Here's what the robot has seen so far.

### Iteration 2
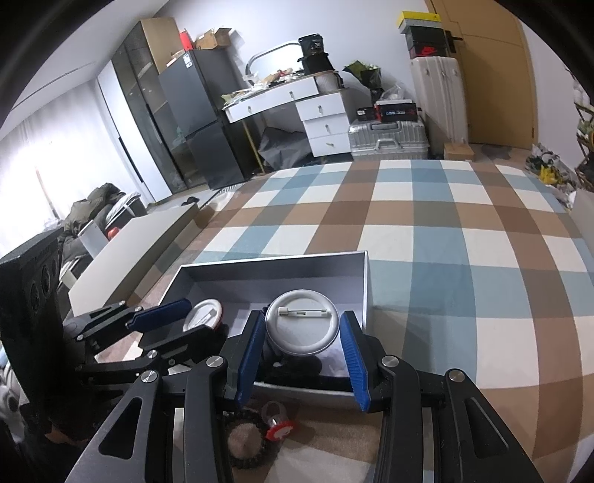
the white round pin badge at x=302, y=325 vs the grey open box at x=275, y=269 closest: The white round pin badge

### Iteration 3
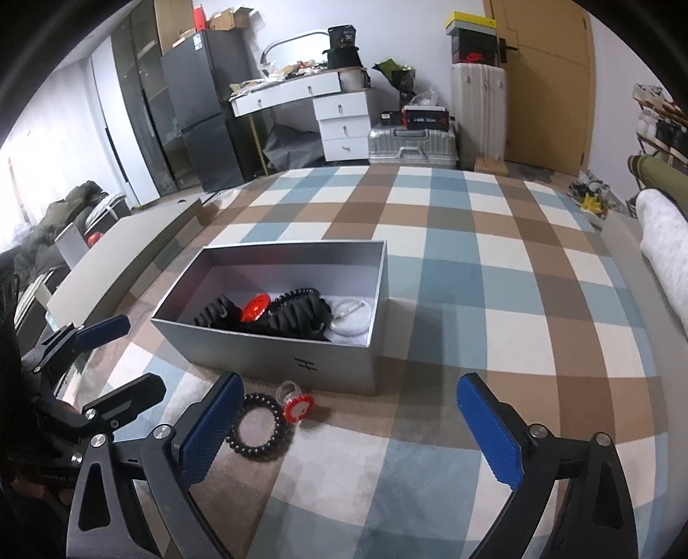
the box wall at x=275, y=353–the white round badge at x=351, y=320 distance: 3.2 inches
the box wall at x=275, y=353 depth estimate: 6.3 inches
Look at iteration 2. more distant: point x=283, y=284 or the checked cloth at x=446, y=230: The checked cloth at x=446, y=230
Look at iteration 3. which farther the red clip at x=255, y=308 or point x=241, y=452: The red clip at x=255, y=308
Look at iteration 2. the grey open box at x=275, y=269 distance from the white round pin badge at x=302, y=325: 2.9 inches
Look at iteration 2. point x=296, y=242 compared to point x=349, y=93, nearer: Point x=296, y=242
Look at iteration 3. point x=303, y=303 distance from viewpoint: 7.4 inches
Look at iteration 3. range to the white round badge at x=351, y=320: 8.8 inches
